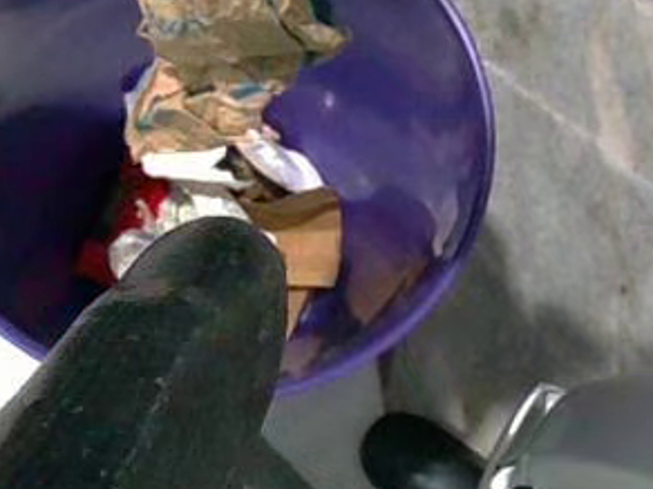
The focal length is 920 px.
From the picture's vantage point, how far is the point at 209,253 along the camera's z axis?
0.307 ft

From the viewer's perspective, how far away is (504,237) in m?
0.766

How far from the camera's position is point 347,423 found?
70.6 centimetres

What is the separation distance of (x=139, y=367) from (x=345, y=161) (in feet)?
1.976

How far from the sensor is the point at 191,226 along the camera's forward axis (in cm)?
10.3

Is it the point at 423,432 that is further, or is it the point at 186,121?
the point at 423,432

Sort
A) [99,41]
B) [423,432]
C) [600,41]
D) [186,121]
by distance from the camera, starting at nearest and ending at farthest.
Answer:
1. [186,121]
2. [99,41]
3. [423,432]
4. [600,41]

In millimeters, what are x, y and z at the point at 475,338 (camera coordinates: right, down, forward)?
(122, 78, 739)

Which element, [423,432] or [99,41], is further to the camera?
[423,432]

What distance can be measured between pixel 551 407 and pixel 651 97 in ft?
1.736

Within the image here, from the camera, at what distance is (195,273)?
0.285 ft

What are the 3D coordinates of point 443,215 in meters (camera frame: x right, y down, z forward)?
(0.068, -0.016, 0.516)

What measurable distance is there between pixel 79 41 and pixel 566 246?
43.1cm

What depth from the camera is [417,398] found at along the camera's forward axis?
0.720 m

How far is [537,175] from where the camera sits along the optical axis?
787 millimetres

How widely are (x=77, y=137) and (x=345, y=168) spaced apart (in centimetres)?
18.1

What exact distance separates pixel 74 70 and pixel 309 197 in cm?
18.0

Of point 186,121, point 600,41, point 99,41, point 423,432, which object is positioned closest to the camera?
point 186,121

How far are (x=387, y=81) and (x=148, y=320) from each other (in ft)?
1.696

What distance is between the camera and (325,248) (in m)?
0.671

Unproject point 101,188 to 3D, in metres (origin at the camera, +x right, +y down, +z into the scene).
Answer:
(-0.154, -0.039, 0.668)

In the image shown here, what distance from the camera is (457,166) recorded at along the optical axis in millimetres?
510
